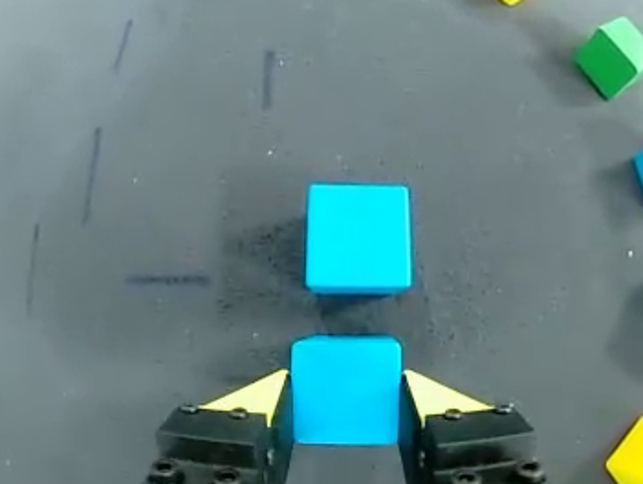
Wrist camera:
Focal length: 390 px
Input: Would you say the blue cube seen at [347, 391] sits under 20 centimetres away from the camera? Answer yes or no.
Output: yes
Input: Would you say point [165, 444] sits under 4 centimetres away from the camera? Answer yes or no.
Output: no
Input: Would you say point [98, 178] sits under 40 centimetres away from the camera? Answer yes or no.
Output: yes
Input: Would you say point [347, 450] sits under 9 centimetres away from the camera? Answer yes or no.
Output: no
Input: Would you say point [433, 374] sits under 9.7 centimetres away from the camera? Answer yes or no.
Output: no
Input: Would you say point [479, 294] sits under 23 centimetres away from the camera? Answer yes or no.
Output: yes
